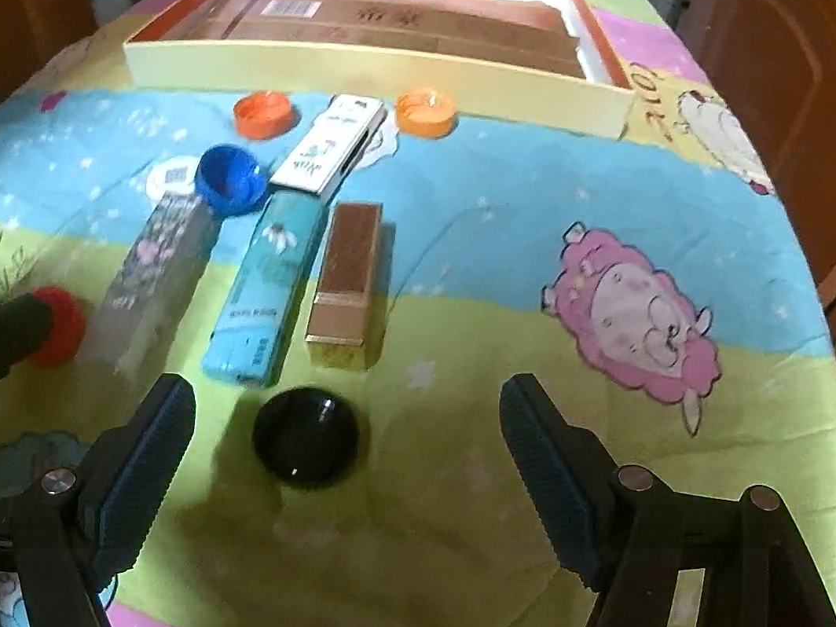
### For this image, determine the depth of the teal box seen at <264, 290>.
a. 16.2 cm
b. 34.9 cm
a

### For the black cap seen at <306, 438>, is its width over 5 cm?
a. No
b. Yes
a

### Of the two, the black cap seen at <306, 438> and the white box seen at <328, 141>, which one is farther back?
a. the white box
b. the black cap
a

### Figure out whether the blue cap seen at <228, 178> or the gold box seen at <348, 281> is nearer the camera.
a. the gold box
b. the blue cap
a

